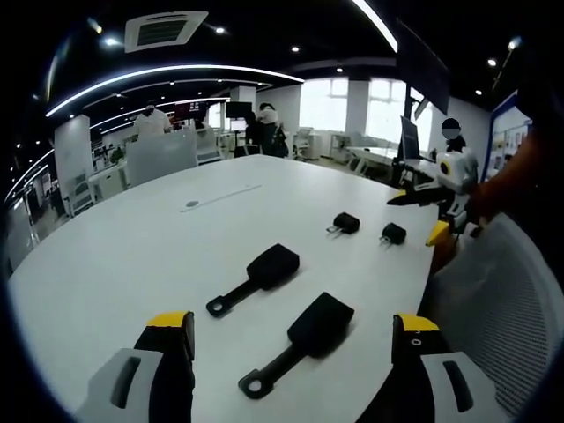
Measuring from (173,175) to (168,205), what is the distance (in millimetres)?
414

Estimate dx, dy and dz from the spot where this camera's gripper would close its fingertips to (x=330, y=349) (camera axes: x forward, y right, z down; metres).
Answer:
(0.065, 0.044, 0.090)

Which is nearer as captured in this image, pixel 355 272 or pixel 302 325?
pixel 302 325

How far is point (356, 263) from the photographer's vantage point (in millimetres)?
312

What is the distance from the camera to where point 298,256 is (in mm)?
283

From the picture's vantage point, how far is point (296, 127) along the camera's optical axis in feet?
17.257

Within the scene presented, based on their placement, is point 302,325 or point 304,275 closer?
point 302,325

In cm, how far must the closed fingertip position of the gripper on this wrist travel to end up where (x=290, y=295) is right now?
14.5

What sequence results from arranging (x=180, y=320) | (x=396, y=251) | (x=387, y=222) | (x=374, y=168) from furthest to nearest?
(x=374, y=168) → (x=387, y=222) → (x=396, y=251) → (x=180, y=320)

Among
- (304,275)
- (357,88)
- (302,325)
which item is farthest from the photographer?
(357,88)

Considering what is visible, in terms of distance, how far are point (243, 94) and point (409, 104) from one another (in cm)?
615.9

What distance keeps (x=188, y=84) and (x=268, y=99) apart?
114.40 inches

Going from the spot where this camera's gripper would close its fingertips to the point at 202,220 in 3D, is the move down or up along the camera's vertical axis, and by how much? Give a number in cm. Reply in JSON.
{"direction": "up", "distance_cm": 6.6}

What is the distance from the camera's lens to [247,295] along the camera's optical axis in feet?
0.812

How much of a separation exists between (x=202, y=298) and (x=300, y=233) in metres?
0.235

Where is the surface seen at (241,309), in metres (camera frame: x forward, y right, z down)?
(0.227, -0.066, 0.116)

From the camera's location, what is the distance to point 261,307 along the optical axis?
0.233 meters

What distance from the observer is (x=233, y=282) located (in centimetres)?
26.8

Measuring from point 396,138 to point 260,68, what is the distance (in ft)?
13.505

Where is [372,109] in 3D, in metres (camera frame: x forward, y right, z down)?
(3.690, 2.042, -2.850)

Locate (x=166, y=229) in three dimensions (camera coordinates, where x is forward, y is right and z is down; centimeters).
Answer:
(38.3, -30.1, 1.4)

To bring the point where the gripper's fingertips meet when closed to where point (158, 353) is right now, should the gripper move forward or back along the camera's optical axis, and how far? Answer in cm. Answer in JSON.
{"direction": "back", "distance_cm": 6.4}

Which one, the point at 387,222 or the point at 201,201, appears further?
the point at 201,201

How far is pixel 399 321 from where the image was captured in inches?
3.37

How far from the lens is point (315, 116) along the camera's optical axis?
4.764m

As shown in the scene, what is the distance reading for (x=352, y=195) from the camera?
59.3 centimetres

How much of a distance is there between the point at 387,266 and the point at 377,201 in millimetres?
318
